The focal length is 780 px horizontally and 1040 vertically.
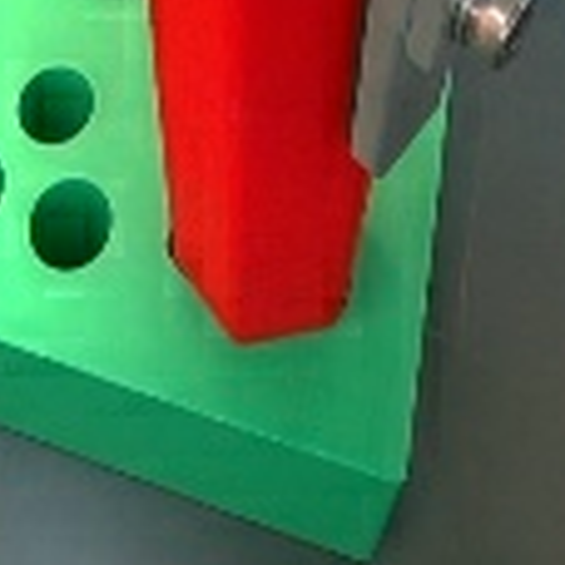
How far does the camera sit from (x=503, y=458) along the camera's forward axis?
0.242 meters

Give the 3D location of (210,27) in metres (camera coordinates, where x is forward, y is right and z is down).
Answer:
(0.124, -0.012, -0.031)

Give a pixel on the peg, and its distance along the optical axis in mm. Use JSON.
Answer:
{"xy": [255, 17], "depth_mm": 119}

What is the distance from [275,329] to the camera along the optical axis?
0.623 ft

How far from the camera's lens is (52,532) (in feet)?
0.728

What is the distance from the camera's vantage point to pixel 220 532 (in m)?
0.226

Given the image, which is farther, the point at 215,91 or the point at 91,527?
the point at 91,527

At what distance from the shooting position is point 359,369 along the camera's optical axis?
0.639ft

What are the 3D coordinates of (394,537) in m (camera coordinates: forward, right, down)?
(0.230, 0.031, 0.054)

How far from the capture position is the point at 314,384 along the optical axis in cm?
19.2

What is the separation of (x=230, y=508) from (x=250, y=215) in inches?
3.61

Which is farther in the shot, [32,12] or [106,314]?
[32,12]

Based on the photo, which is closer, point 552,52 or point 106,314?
point 106,314

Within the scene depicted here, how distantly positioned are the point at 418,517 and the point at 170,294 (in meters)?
0.090

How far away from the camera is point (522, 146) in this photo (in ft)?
0.950

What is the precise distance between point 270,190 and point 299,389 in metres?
0.053

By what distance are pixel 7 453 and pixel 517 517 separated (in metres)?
0.150

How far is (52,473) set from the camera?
0.228m
